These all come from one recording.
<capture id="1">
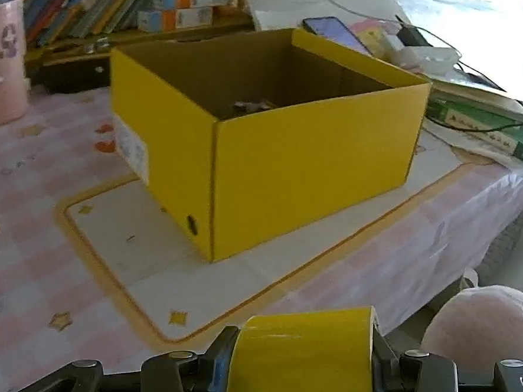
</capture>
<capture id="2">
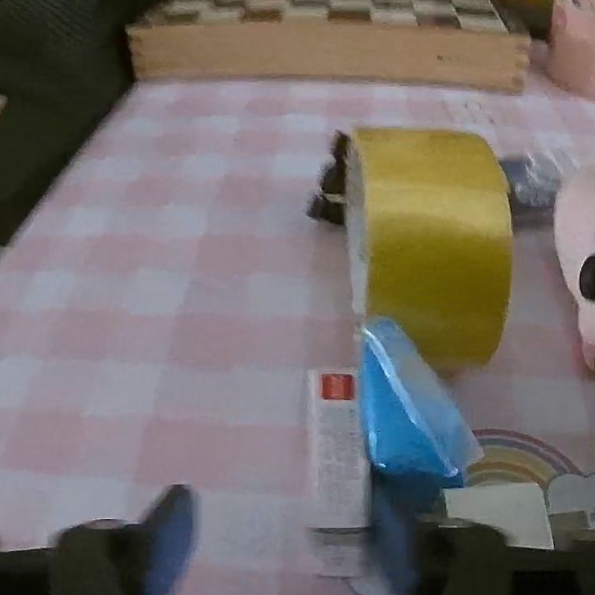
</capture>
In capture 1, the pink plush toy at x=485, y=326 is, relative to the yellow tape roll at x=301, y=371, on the right.
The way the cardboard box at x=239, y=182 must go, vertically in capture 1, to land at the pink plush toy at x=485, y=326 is down.
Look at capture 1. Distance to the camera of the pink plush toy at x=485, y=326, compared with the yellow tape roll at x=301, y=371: farther.
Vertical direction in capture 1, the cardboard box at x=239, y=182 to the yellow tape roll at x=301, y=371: down.
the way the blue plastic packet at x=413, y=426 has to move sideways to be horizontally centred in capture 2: left.
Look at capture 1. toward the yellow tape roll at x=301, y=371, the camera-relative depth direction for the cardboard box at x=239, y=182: closer
